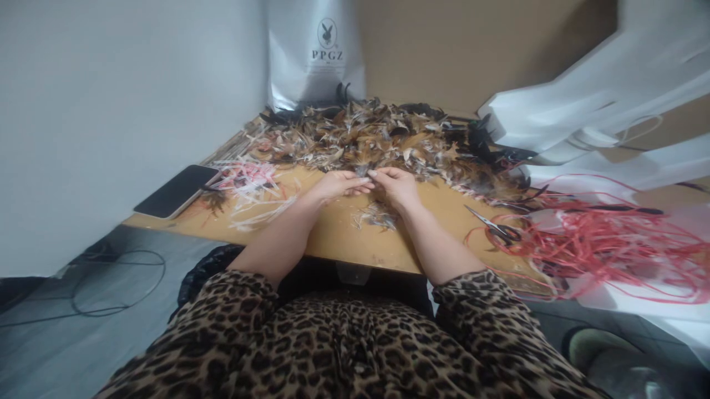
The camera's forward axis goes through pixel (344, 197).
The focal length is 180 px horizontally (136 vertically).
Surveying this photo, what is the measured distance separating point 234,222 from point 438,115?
2.558 feet

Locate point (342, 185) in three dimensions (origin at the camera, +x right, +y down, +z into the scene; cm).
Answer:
(-0.4, -2.9, 32.0)

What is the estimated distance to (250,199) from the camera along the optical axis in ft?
1.22

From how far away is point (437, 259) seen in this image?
0.904 feet

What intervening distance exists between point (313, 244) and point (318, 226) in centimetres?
4.6

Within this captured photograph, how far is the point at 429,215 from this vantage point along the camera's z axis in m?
0.30

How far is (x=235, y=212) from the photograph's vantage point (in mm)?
359

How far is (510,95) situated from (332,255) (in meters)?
0.88

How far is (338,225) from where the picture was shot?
1.194ft

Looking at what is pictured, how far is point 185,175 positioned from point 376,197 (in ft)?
1.44

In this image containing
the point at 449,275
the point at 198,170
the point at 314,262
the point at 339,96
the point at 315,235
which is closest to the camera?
the point at 449,275

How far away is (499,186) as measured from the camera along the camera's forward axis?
1.348 ft

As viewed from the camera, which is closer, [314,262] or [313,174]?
[313,174]

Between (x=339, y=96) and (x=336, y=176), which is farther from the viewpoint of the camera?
(x=339, y=96)

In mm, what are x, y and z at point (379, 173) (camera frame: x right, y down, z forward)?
(65, -59, 318)

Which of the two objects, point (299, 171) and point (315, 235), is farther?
point (299, 171)

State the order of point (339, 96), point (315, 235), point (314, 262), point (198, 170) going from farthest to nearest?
point (314, 262) > point (339, 96) > point (198, 170) > point (315, 235)

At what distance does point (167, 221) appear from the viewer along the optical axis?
328 mm

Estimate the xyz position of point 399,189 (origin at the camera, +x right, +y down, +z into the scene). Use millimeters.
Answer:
(96, -19, 306)

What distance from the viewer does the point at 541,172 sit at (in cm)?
43.6

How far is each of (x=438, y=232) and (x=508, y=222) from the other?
0.26 m

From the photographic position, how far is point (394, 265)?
32.4cm

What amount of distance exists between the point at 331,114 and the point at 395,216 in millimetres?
406
